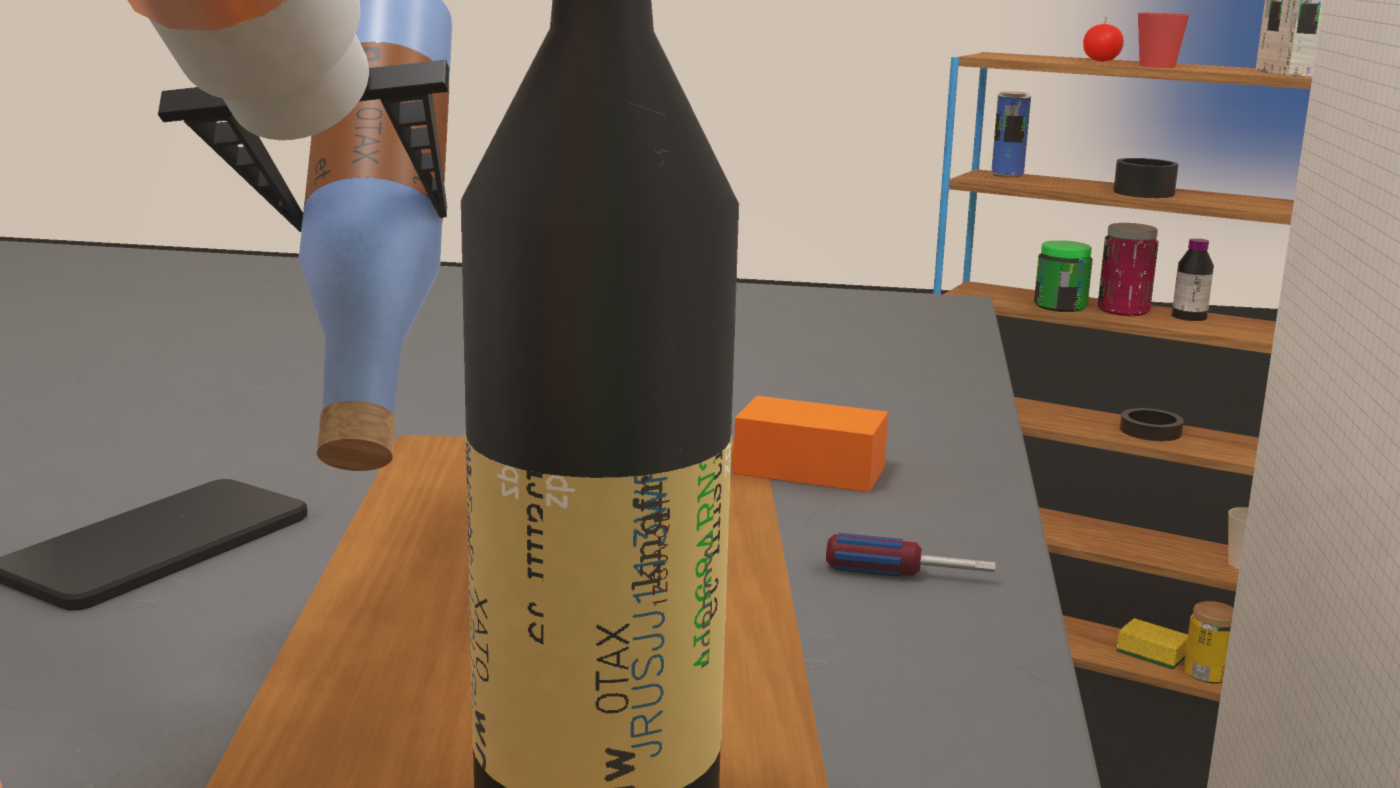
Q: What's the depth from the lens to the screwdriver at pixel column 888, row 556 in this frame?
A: Close to 74.7 cm.
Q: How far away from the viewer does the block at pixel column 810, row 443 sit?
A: Somewhere near 87.2 cm.
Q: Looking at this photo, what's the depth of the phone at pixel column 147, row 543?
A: Looks like 75.0 cm.
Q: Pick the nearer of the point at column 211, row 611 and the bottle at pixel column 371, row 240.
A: It looks like the bottle at pixel column 371, row 240 is nearer.
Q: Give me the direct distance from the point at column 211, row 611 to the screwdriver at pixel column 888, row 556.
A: roughly 33.6 cm
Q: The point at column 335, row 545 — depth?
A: Close to 77.5 cm.
